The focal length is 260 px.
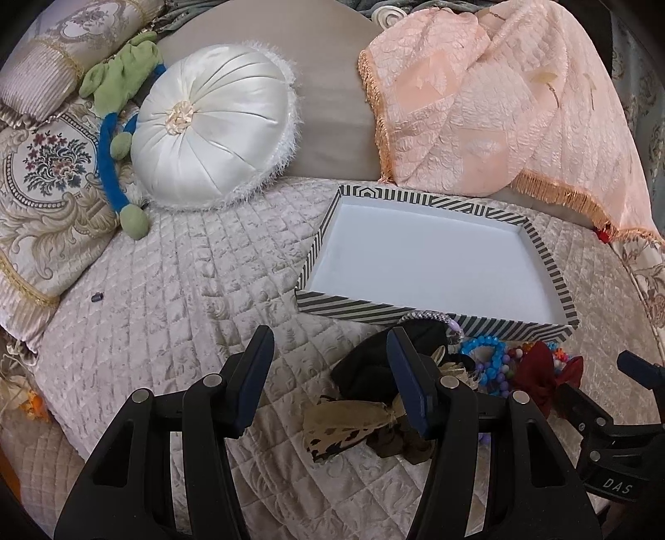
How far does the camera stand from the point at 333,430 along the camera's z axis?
0.13 m

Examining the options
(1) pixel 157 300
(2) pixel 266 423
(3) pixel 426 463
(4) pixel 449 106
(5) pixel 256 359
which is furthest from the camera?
(4) pixel 449 106

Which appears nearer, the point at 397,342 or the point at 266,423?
the point at 397,342

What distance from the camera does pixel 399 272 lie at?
0.917 ft

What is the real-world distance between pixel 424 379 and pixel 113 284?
40.1cm

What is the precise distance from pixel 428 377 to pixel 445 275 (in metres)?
0.22

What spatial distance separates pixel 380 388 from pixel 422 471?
0.275ft

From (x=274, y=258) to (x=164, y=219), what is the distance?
0.26 meters

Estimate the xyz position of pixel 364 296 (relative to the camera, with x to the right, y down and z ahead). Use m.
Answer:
(0.035, 0.024, 0.255)

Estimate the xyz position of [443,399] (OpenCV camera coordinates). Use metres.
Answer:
(0.036, 0.040, 0.069)

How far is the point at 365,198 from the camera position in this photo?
0.37 meters

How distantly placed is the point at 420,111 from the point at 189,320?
0.46m

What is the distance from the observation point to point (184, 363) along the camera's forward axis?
20.1 centimetres

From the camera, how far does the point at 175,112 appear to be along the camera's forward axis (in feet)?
1.09

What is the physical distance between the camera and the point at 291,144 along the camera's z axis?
1.247 feet

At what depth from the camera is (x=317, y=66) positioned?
0.39m

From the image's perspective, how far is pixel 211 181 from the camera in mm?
361

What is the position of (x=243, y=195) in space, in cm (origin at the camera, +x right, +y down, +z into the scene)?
(-13.7, -12.4, 38.3)

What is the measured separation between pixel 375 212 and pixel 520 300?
0.23 meters

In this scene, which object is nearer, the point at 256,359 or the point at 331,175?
the point at 256,359

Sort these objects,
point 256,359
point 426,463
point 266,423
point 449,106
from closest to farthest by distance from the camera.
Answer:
point 256,359 → point 426,463 → point 266,423 → point 449,106

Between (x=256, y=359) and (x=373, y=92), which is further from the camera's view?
(x=373, y=92)

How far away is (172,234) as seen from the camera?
0.36 metres
